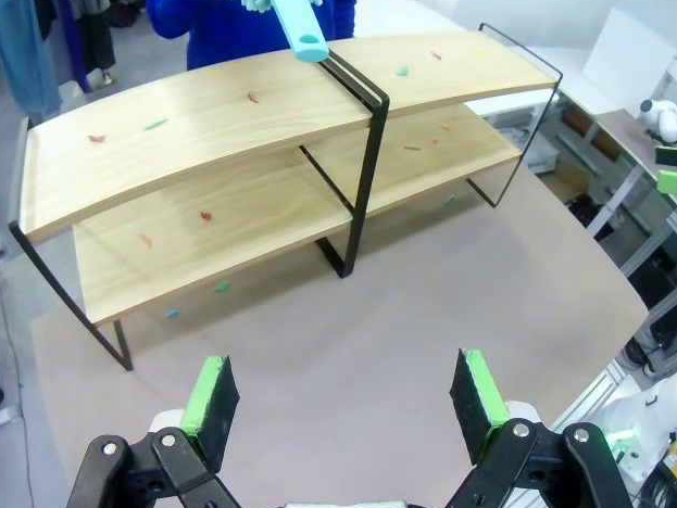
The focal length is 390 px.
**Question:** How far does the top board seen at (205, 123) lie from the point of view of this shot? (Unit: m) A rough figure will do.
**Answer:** 0.40 meters

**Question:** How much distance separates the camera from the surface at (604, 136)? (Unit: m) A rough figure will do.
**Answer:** 2.54 meters

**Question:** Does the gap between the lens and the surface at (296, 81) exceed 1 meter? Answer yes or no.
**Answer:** No

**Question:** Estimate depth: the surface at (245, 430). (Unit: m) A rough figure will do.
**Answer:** 0.53 meters

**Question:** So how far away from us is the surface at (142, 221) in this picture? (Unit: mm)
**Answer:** 535 millimeters

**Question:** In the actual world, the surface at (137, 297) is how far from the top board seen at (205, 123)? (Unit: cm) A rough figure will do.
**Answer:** 24 centimeters

